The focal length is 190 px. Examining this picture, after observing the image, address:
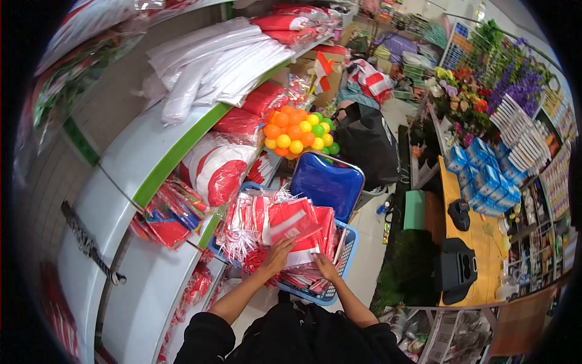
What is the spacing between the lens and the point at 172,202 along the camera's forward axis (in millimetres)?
504

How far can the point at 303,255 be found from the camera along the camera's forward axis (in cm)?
70.2

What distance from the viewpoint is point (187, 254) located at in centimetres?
54.6

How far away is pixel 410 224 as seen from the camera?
50.27 inches

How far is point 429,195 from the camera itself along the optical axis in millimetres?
1343

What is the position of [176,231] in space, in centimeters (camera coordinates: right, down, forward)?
(-41.2, 16.2, 51.8)

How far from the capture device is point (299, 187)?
0.93m

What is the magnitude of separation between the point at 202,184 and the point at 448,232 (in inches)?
48.48

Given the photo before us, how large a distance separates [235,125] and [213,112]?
27.2 centimetres

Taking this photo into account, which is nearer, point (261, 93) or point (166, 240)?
point (166, 240)

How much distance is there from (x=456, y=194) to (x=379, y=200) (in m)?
0.74

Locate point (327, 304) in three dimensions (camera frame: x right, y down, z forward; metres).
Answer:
(0.121, 0.513, 0.666)

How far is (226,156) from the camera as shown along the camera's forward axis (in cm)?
63.7

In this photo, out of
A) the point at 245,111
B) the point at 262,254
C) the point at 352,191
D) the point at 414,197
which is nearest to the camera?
the point at 262,254

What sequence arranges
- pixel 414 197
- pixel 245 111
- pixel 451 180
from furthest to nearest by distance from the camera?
pixel 414 197 → pixel 451 180 → pixel 245 111

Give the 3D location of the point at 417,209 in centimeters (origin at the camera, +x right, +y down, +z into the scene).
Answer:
(100.2, 22.0, 133.3)

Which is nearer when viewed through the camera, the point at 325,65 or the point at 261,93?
the point at 261,93

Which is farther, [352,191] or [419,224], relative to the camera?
[419,224]

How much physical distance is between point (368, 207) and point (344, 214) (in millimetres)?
772

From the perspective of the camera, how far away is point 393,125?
7.677 feet

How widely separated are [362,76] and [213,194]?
216.4 centimetres

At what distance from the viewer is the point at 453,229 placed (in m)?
0.78

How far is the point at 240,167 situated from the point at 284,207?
28.7cm
